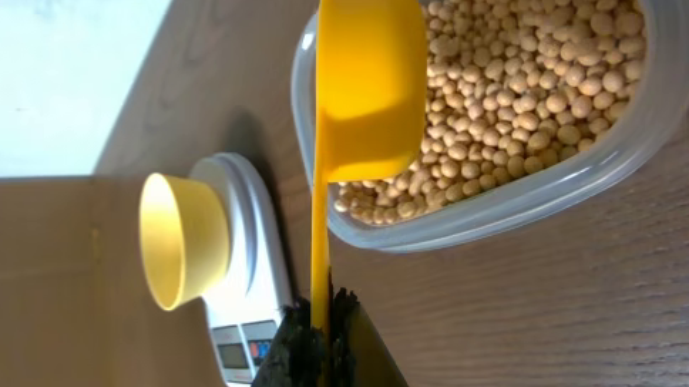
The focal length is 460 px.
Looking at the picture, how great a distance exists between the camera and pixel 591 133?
0.518 ft

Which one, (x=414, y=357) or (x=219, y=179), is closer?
(x=414, y=357)

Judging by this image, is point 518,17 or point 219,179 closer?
point 518,17

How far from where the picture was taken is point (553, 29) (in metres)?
0.164

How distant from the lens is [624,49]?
0.486ft

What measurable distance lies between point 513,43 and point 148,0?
21.55 inches

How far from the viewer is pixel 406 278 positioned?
11.22 inches

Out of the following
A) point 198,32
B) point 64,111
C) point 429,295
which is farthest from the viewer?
point 64,111

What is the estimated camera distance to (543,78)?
6.52 inches

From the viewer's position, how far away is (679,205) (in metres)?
0.176

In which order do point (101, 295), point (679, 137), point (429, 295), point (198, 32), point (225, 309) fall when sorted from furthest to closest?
point (101, 295)
point (198, 32)
point (225, 309)
point (429, 295)
point (679, 137)

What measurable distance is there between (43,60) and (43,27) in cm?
8.1

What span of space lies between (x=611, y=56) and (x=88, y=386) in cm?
114.8

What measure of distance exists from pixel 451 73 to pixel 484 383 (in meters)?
0.160

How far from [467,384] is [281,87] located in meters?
0.260

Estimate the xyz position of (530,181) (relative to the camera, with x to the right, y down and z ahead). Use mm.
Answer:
(57, -4, 147)

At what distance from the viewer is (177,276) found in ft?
1.417

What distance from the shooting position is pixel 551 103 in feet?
0.530

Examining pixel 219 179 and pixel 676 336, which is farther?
pixel 219 179

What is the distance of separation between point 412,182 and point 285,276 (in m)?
0.212

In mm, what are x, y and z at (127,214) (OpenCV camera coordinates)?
(-398, 38, 819)

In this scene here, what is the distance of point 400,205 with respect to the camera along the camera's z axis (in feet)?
0.645

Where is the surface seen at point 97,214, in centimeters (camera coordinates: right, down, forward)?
(-57.6, 4.9, 103.7)
